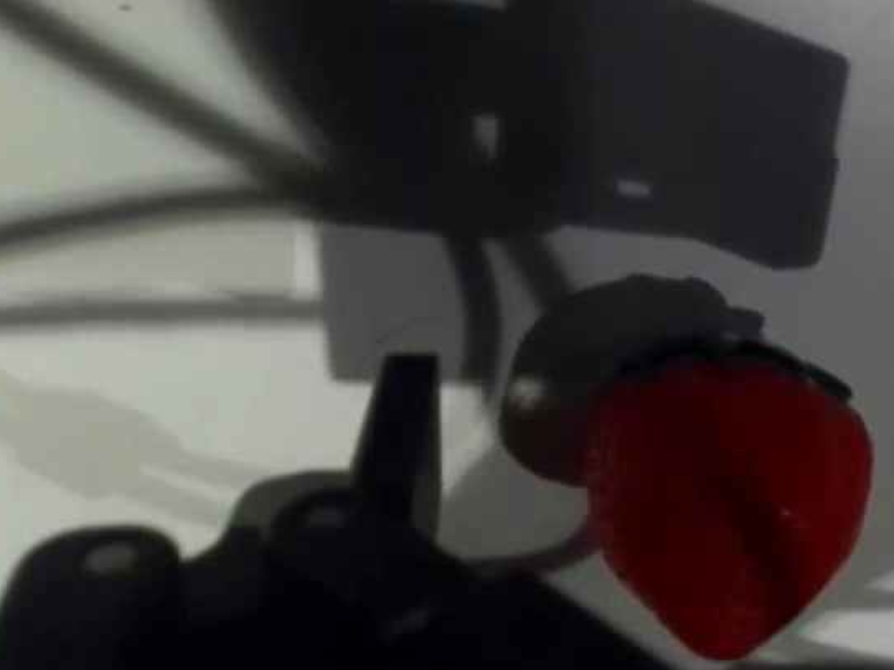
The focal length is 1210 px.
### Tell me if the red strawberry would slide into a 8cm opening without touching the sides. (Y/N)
Y

